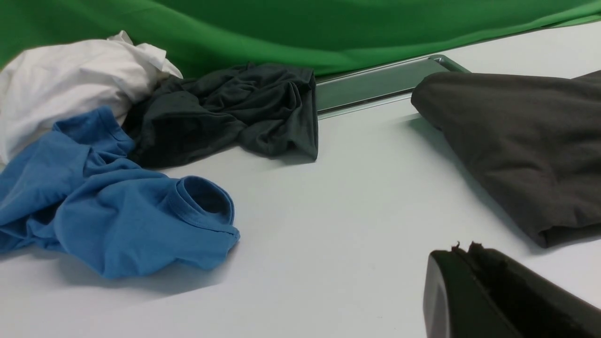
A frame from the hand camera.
* **the white cloth near (66, 80) z-depth:** 47.1 cm
* **the dark grey garment near (225, 115) depth from viewpoint:** 50.7 cm
* **real distance point (108, 246) to the blue shirt near (117, 206):** 3.4 cm
* **distance camera to point (419, 141):** 46.1 cm
* **the blue shirt near (117, 206) depth:** 36.3 cm
